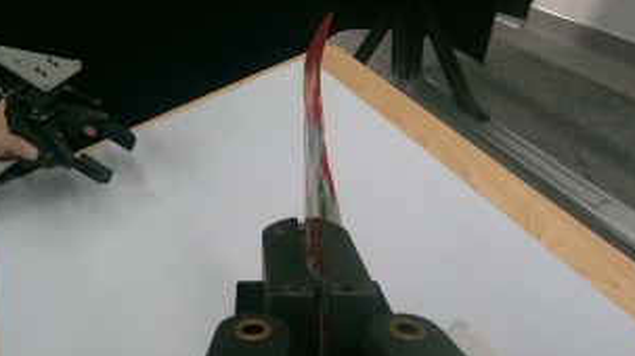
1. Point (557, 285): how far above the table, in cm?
0.0 cm
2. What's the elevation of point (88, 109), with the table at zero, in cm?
7.7 cm
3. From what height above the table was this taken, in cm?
37.4 cm
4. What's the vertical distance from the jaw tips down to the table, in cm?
28.2 cm
